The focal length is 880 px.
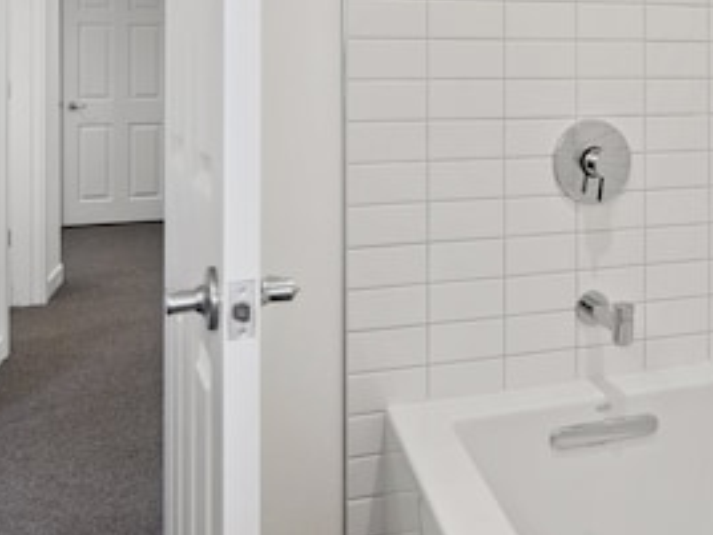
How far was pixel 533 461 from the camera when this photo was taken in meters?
1.78

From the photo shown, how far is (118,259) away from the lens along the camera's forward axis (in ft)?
21.0

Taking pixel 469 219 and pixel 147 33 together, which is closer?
pixel 469 219

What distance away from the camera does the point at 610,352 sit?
1.89 meters

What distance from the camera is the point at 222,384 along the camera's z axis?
1.07 meters

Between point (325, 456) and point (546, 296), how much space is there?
0.56 meters

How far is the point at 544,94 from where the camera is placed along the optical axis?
1797mm

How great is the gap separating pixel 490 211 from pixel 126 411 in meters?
2.19

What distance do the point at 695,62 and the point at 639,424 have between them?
0.81m

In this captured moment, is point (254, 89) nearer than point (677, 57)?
Yes

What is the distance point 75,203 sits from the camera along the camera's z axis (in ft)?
25.2

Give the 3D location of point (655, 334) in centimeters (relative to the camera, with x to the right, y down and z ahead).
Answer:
(67, 15, 190)

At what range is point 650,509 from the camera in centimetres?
180

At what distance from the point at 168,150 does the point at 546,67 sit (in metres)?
0.76

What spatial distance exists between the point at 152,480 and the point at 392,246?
4.97ft

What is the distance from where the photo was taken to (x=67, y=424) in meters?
3.50

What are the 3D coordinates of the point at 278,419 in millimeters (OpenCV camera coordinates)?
(-143, 296, 1836)

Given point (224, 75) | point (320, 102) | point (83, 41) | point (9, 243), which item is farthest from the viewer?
point (83, 41)

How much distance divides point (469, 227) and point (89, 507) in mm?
1603

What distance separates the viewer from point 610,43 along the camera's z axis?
5.90 ft

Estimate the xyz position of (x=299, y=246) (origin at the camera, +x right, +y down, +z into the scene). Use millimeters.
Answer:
(-105, -45, 1798)

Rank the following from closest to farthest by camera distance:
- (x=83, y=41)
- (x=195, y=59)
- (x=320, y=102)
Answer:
(x=195, y=59) < (x=320, y=102) < (x=83, y=41)
